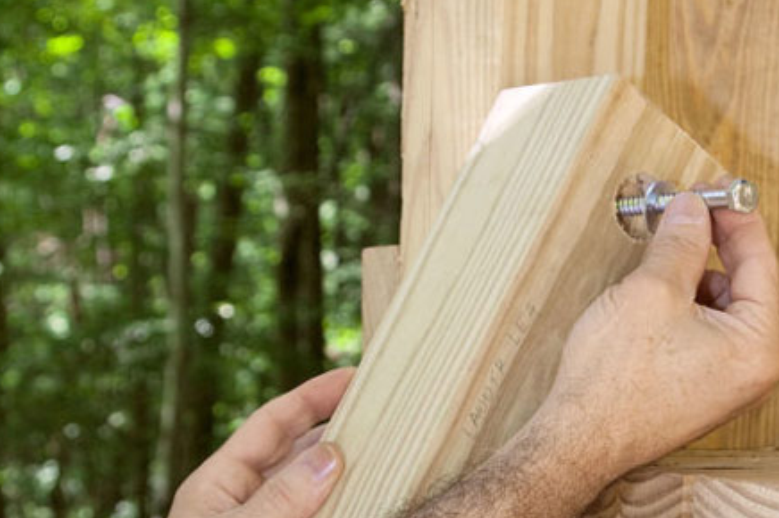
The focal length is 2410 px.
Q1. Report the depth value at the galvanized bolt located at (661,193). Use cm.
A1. 137.0

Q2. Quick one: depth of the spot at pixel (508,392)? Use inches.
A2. 52.3

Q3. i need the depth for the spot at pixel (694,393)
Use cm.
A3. 131.7

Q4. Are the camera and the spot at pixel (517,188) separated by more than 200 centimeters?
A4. Nope

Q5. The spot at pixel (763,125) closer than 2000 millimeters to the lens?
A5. Yep

